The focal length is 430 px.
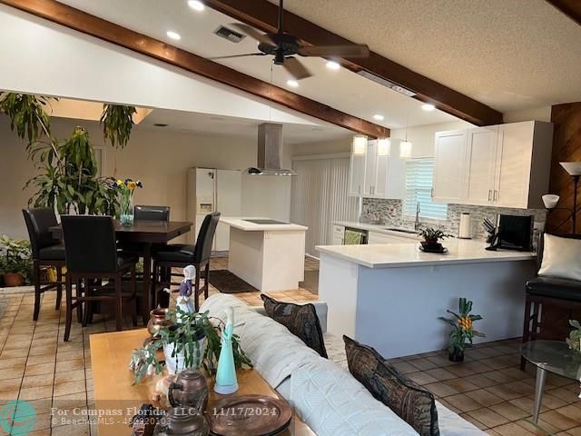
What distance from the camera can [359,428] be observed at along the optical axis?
1230 mm

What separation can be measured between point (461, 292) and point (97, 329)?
11.4 ft

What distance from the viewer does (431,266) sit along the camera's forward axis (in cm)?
377

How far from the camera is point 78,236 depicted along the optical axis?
3.64 m

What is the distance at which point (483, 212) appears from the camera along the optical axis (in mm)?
5121

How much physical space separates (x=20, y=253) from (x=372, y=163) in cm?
503

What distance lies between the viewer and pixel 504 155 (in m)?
4.43

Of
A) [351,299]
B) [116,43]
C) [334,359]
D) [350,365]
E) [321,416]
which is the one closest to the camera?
[321,416]

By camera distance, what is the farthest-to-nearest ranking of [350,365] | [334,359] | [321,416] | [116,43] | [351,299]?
1. [116,43]
2. [351,299]
3. [334,359]
4. [350,365]
5. [321,416]

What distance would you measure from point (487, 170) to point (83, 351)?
14.1 ft

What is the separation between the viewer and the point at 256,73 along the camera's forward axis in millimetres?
5273

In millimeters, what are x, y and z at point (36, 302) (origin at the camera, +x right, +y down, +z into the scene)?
(-2533, 838, 4270)

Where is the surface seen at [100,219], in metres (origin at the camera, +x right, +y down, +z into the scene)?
(-1.60, 0.01, 3.61)

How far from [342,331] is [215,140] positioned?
5830 mm

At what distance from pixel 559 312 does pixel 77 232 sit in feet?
14.8

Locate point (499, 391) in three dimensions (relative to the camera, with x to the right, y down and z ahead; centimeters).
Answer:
(154, 127, 315)

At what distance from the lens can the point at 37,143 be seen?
7012mm

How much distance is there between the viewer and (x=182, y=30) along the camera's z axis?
442 centimetres

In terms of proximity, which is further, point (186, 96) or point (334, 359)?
point (186, 96)

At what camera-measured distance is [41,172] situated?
7.34m

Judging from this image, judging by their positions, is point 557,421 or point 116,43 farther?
point 116,43

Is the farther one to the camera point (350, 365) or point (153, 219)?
point (153, 219)

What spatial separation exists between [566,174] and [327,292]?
2.63 metres
